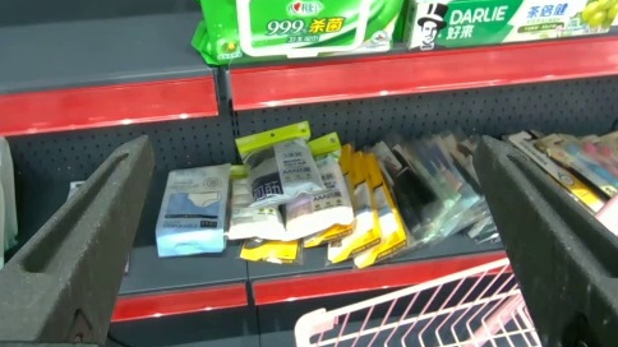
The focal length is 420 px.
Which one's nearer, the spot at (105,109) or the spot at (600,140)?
the spot at (105,109)
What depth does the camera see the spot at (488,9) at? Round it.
approximately 17in
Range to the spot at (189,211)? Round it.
approximately 30in
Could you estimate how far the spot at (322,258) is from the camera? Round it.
approximately 30in
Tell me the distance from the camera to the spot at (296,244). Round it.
approximately 30in
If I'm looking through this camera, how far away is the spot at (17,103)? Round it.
approximately 15in
